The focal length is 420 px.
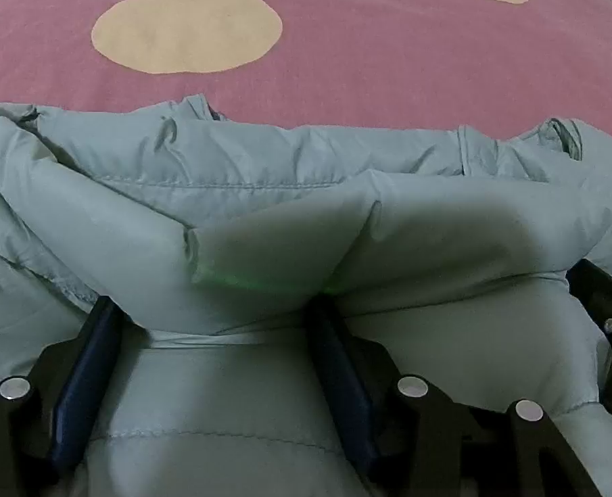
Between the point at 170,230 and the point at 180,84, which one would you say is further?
the point at 180,84

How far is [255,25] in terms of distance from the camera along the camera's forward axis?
19.0 centimetres

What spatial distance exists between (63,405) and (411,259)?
3.45 inches

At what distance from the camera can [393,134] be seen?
0.128 m

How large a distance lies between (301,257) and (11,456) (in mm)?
72

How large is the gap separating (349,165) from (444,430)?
0.076m

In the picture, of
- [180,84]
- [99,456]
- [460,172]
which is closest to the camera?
[99,456]

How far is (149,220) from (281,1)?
0.185 meters

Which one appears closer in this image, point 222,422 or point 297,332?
point 222,422

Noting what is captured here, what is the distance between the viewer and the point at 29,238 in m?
0.093

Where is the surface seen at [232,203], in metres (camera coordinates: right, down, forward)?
(-0.018, -0.011, 0.103)

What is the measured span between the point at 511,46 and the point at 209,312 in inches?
9.61

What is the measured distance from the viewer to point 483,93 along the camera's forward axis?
179 millimetres

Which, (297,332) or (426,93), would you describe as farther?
(426,93)

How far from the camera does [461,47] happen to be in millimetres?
204

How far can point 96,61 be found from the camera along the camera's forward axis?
0.161 meters

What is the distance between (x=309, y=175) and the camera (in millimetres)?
112

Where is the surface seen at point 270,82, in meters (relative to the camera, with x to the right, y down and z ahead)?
(-0.013, -0.068, 0.161)

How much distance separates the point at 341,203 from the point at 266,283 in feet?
0.084

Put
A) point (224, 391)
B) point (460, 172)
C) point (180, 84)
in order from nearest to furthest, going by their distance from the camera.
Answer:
point (224, 391) → point (460, 172) → point (180, 84)

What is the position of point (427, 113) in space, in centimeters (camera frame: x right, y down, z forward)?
(5.3, -5.4, 16.3)

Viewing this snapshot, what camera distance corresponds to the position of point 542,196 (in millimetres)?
118

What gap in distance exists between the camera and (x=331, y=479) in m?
0.076
